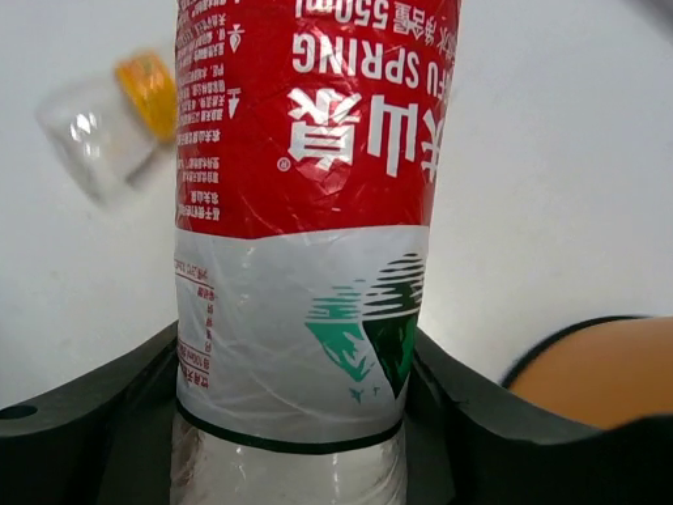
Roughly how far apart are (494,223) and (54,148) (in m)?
0.31

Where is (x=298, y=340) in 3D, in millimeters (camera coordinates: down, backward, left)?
(15, -86, 6)

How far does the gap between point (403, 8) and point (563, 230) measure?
31.8 cm

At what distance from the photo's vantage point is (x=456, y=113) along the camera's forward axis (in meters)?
0.37

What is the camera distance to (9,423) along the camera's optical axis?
0.06 m

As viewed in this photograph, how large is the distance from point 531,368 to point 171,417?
28.3cm

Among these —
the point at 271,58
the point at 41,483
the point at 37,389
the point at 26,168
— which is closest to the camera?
the point at 41,483

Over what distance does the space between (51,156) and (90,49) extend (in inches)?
3.34

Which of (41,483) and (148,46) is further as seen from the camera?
(148,46)

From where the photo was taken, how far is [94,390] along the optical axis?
0.08 meters

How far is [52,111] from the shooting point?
0.36 meters

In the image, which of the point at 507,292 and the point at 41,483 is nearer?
the point at 41,483

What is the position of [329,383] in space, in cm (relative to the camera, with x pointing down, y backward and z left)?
(2.3, -8.9, 0.1)

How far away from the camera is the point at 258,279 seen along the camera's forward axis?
0.09 m

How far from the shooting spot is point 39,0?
373 mm

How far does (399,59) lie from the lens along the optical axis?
8.4 cm

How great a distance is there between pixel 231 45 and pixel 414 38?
30 mm

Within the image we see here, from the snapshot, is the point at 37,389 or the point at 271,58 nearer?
the point at 271,58

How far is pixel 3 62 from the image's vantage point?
0.36m

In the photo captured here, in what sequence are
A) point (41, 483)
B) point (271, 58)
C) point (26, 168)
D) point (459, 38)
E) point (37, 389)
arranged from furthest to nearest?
point (459, 38), point (26, 168), point (37, 389), point (271, 58), point (41, 483)

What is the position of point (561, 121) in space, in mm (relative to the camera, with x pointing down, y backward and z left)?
(-95, -377, -163)

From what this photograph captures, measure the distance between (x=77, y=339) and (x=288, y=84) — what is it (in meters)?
0.31

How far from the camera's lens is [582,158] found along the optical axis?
1.223 feet
